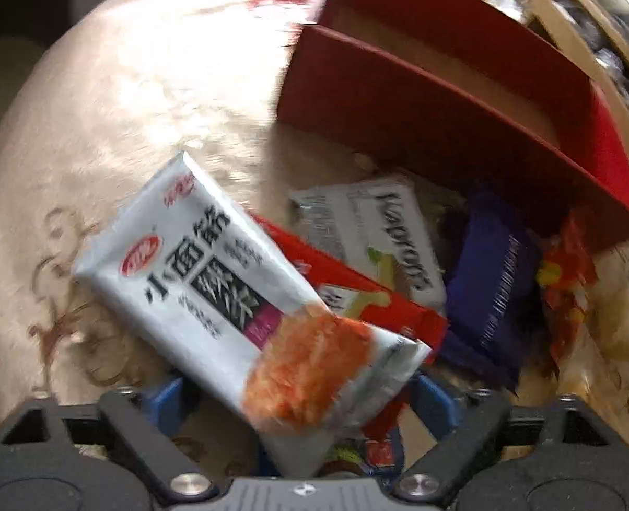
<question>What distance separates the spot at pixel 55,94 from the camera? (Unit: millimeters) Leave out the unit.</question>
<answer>172</answer>
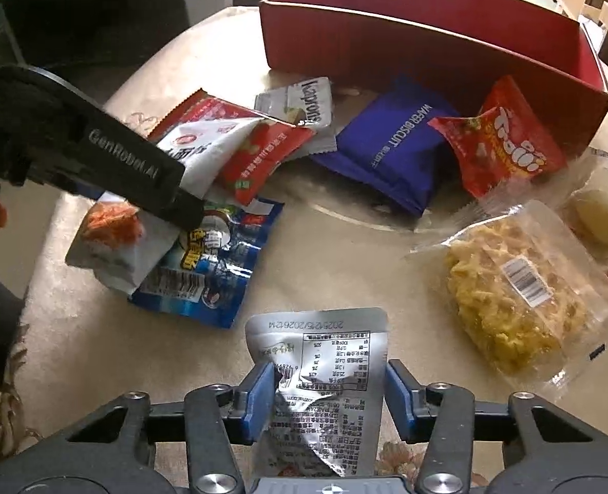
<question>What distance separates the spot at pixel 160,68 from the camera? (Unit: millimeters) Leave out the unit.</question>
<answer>341</answer>
